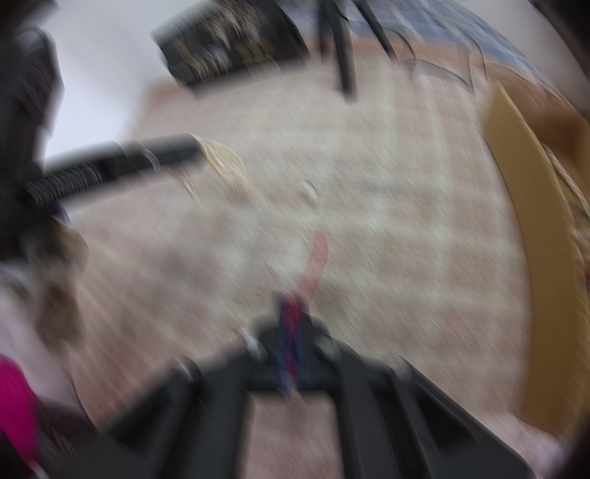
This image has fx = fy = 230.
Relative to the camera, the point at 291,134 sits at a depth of 0.197 metres.
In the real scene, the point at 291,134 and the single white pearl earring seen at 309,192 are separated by 0.076 metres, point to point.
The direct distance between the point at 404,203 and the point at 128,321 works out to 0.270 metres.
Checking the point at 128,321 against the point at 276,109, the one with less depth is the point at 128,321.
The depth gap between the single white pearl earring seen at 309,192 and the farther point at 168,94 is 0.215 metres.
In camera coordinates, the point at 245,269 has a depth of 0.160 metres.
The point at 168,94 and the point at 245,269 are 0.484 metres apart.
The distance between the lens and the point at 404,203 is 0.140 metres.
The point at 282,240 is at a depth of 0.159 metres.
